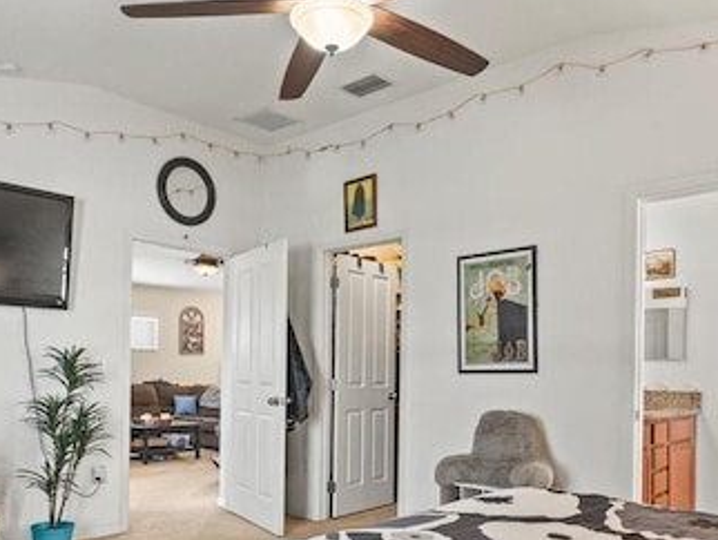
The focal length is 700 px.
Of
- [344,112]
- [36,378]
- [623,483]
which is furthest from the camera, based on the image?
[344,112]

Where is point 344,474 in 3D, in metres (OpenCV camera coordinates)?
(-0.11, 1.53, 5.05)

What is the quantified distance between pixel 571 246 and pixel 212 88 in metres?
2.38

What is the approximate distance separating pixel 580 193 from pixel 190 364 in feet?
25.7

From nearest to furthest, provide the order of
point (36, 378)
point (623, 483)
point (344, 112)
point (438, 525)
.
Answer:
point (438, 525)
point (623, 483)
point (36, 378)
point (344, 112)

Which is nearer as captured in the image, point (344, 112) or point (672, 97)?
point (672, 97)

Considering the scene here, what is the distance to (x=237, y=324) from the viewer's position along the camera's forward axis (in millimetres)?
5108

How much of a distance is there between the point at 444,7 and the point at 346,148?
5.58 feet

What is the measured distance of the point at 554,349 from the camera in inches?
154

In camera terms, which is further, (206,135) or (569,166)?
(206,135)

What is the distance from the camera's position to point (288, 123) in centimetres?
520

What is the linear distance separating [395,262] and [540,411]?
2288 mm

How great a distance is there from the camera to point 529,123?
13.7 feet

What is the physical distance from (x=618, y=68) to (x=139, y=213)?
3.06m

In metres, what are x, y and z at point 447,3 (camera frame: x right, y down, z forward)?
(0.41, -1.22, 3.51)

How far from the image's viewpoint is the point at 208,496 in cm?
575

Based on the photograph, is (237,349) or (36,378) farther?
(237,349)

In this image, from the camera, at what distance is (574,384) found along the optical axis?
3.79 meters

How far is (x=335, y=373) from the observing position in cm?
508

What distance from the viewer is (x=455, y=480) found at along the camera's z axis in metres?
3.83

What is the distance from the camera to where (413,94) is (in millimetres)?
4734

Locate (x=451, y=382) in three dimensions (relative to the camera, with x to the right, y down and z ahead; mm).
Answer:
(576, 716, 4335)

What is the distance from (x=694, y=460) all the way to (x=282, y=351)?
298 cm
